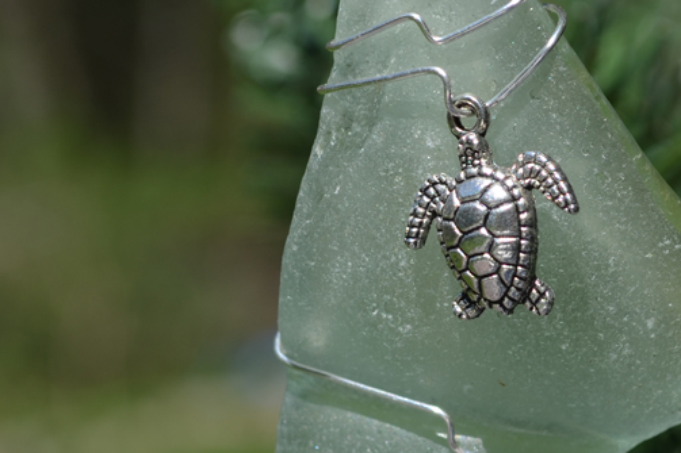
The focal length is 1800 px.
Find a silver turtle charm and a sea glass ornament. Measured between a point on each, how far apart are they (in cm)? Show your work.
Silver turtle charm: pixel (489, 221), depth: about 18.0 cm
Sea glass ornament: pixel (397, 295), depth: about 19.1 cm
Gap across the image: about 1.3 cm
Depth gap = 19.1 - 18.0 = 1.1 cm
Total distance = sqrt(gap across the image^2 + depth gap^2) = sqrt(1.3^2 + 1.1^2) = 1.7 cm
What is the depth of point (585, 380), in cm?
18.9
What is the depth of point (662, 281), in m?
0.19
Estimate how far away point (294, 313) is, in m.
0.20
